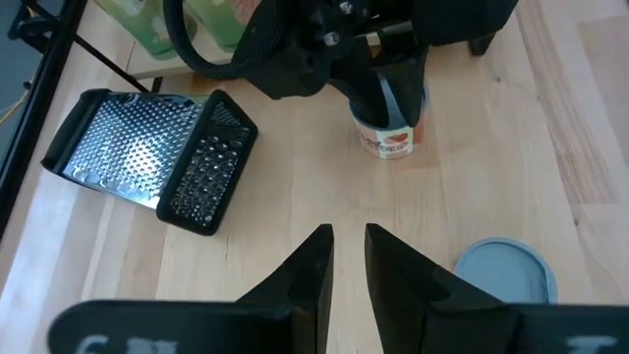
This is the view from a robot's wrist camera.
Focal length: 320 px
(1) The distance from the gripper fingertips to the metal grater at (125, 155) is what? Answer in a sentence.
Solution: I estimate 277 millimeters.
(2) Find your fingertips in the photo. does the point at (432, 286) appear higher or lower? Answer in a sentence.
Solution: The point at (432, 286) is lower in the photo.
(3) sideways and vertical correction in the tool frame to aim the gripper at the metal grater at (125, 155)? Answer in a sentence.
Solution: You'd move 195 millimeters left and 26 millimeters down.
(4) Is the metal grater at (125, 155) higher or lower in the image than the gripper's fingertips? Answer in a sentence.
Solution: The metal grater at (125, 155) is higher in the image.
